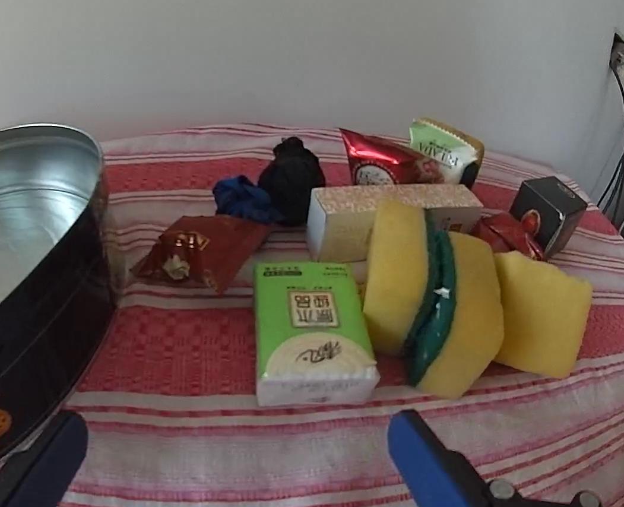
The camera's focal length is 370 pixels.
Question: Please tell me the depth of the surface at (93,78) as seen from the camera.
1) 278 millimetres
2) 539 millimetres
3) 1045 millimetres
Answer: 1)

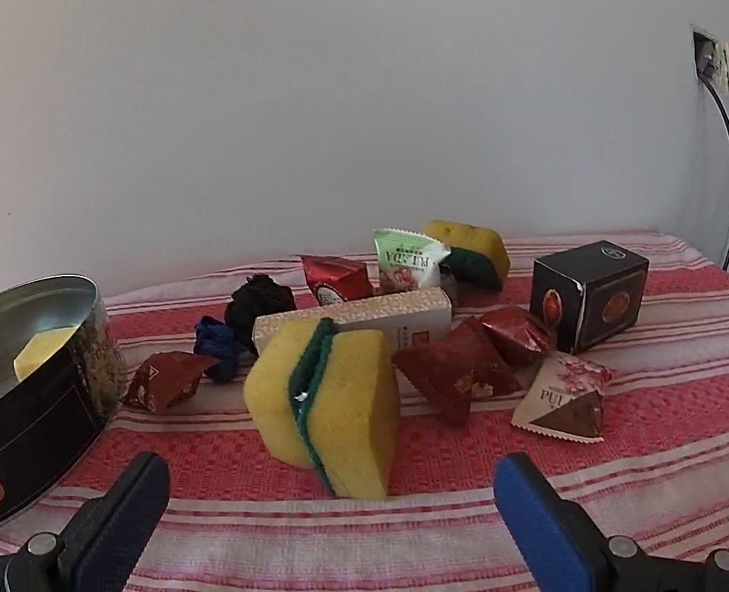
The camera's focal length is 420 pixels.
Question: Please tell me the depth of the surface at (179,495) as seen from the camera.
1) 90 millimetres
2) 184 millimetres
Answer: 2)

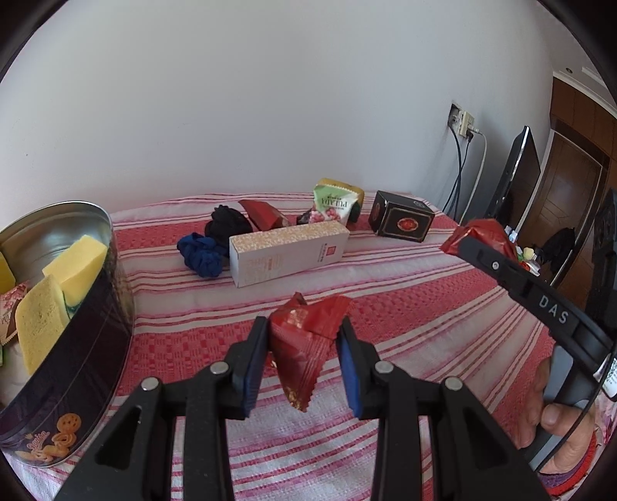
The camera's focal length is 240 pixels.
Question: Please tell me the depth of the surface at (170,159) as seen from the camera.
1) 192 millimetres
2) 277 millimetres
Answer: 2)

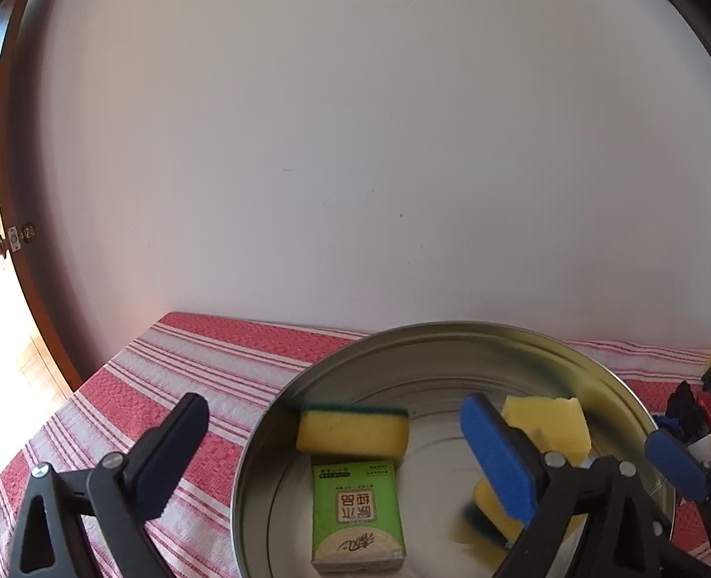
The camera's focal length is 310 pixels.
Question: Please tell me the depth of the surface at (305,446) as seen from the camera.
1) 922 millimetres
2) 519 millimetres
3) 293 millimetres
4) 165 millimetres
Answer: 4)

